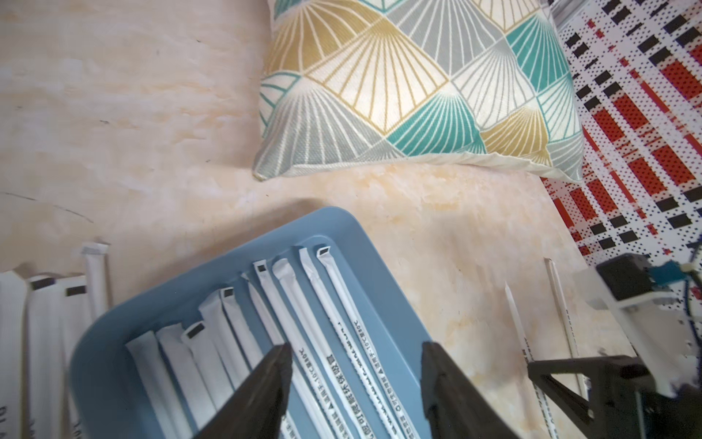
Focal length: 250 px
| estimated 3D distance, the spot at pixel x=270, y=182 to the spot at pixel x=335, y=176 (mm) | 73 |
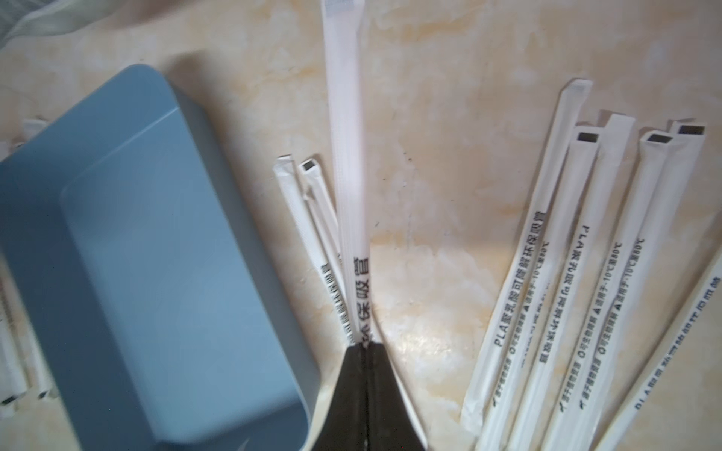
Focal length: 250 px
| estimated 3D distance, the spot at pixel x=364, y=418 to the spot at pixel x=290, y=427 (mm) | 171 |
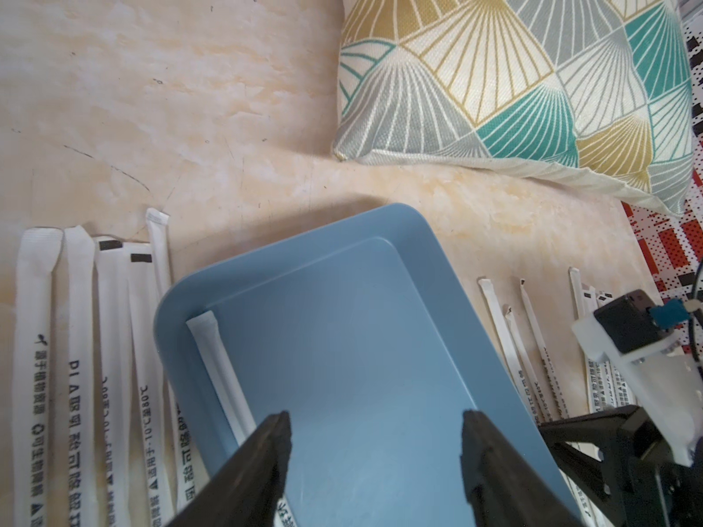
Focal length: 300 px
| estimated 3D distance, the spot at pixel x=142, y=80 to the spot at pixel x=523, y=463 (mm) | 289 |
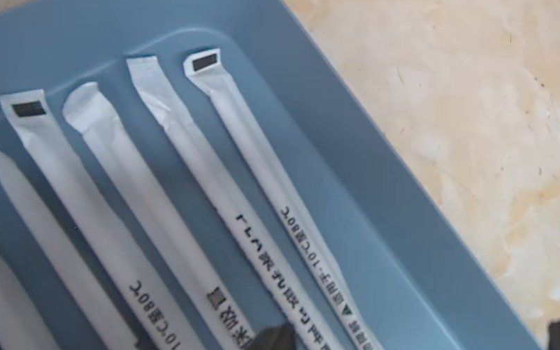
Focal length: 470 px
| estimated 3D distance, the spot at pixel x=89, y=97 to the spot at pixel x=249, y=256 (mm) | 77 |
